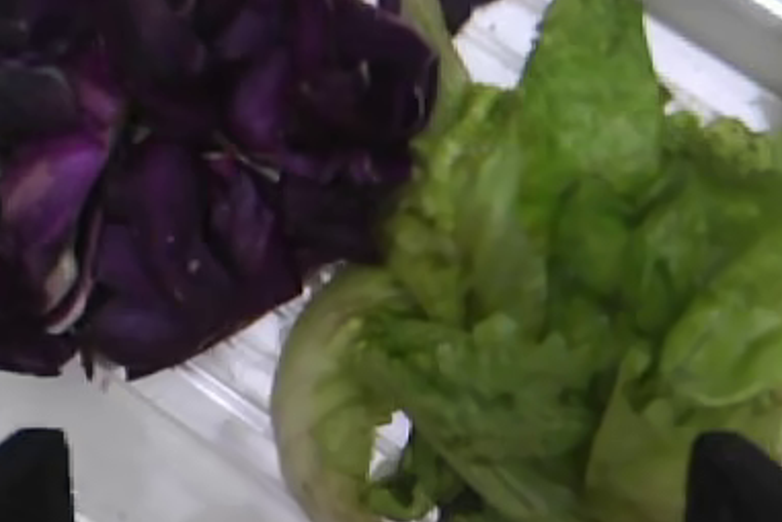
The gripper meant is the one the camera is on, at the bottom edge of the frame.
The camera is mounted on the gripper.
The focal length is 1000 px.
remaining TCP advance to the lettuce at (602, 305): 5.2 cm.
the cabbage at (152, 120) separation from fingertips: 9.6 cm.
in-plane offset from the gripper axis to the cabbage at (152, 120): Left by 4.2 cm / up by 2.5 cm.
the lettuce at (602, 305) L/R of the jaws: Right.
